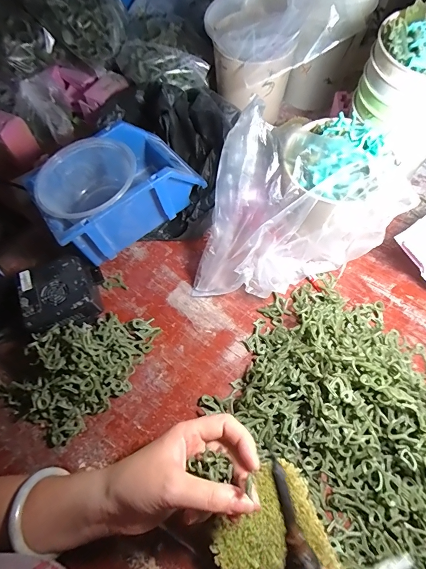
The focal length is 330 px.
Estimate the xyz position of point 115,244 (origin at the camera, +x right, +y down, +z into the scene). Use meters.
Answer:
(-0.117, -0.049, 0.396)

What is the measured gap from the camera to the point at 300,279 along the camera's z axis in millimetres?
416

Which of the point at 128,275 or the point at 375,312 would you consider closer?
the point at 375,312

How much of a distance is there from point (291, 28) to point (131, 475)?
49.1 cm

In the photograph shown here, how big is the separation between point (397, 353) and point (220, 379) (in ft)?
0.65

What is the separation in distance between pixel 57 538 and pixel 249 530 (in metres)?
0.16

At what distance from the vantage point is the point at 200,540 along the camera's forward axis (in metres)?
0.31

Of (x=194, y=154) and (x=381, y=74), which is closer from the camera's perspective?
(x=381, y=74)

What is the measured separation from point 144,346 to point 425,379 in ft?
1.04

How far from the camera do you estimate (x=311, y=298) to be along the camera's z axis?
399mm

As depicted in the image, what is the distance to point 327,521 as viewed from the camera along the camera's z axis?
30.8 centimetres

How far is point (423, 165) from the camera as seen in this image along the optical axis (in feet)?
1.59

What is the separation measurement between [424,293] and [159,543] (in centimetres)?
40.2

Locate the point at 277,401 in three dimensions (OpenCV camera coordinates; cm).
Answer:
(6.6, 12.1, 33.9)

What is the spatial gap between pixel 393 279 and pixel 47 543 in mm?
452

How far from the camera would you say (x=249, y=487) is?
10.26 inches

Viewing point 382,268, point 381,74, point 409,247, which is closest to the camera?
point 381,74

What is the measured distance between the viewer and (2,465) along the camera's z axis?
0.34m

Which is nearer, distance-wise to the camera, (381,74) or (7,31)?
(381,74)

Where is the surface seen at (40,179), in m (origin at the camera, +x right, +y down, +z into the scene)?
(-0.199, -0.121, 0.379)

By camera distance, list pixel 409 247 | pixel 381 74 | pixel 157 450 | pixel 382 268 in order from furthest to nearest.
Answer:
1. pixel 382 268
2. pixel 409 247
3. pixel 381 74
4. pixel 157 450

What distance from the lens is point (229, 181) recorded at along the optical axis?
361 millimetres

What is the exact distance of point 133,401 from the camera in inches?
14.44
